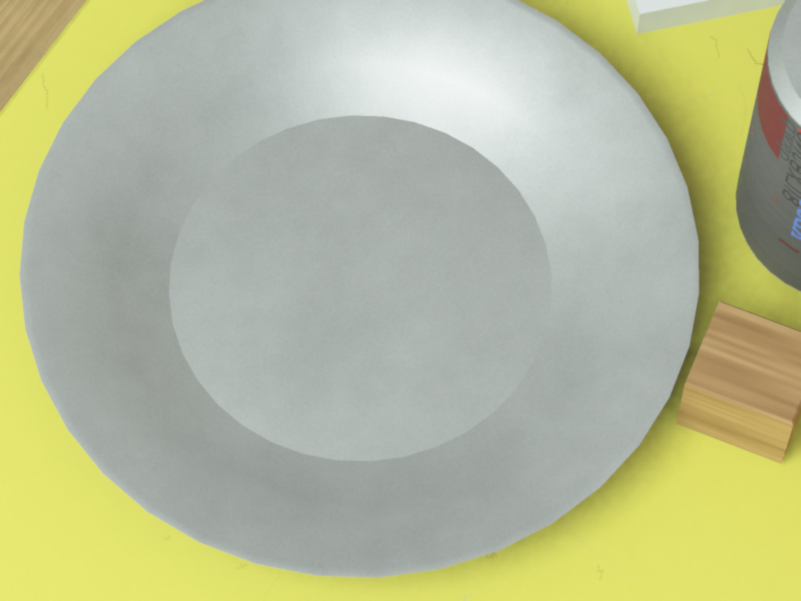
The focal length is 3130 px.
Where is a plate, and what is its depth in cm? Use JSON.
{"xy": [359, 278], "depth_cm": 106.0}
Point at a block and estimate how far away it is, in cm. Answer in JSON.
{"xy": [745, 383], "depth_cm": 101.1}
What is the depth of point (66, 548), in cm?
102.3
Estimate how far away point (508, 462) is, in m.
1.024
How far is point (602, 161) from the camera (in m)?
1.067
